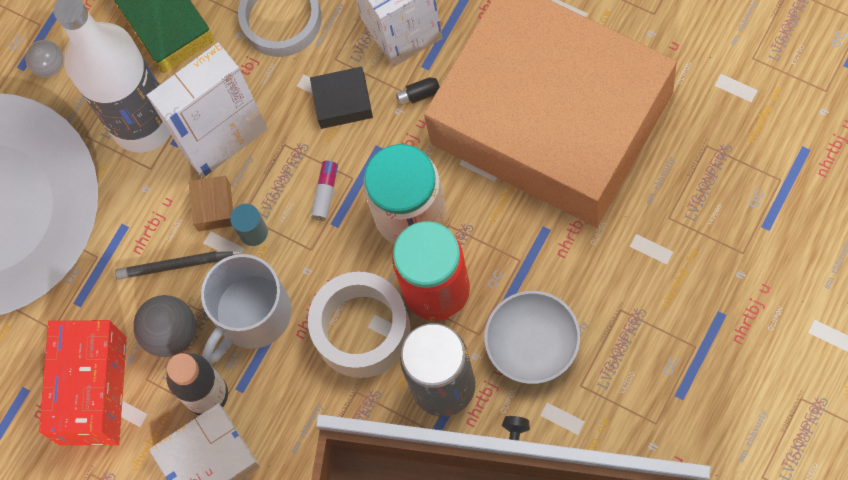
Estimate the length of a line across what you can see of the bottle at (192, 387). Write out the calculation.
Real size ~ 4.7 cm
Endpoints: (180, 400), (212, 367)
Apparent size = sqrt((212 - 180)**2 + (400 - 367)**2) = 46 px
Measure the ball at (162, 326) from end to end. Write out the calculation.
Real size ~ 6.5 cm
Endpoints: (133, 326), (195, 326)
Apparent size = 195 - 133 = 62 px
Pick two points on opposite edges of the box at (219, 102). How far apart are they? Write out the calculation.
Real size ~ 9.6 cm
Endpoints: (173, 137), (246, 83)
Apparent size = sqrt((246 - 173)**2 + (137 - 83)**2) = 91 px
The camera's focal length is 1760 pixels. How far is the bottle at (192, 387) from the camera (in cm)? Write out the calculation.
Distance from the camera = focal length * real size / apparent size = 1760 * 4.7 / 46 = 179.8 cm
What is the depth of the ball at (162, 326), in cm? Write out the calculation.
Distance from the camera = focal length * real size / apparent size = 1760 * 6.5 / 62 = 184.5 cm
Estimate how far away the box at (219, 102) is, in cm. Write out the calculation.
Distance from the camera = focal length * real size / apparent size = 1760 * 9.6 / 91 = 185.7 cm
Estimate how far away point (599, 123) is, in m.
1.855
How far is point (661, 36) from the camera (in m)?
1.979
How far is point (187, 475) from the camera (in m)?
1.844
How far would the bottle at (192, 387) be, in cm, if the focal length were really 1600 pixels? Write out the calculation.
Distance from the camera = focal length * real size / apparent size = 1600 * 4.7 / 46 = 163.5 cm
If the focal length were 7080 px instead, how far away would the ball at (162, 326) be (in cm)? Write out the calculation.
Distance from the camera = focal length * real size / apparent size = 7080 * 6.5 / 62 = 742.3 cm
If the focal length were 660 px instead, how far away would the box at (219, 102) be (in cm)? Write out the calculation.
Distance from the camera = focal length * real size / apparent size = 660 * 9.6 / 91 = 69.6 cm
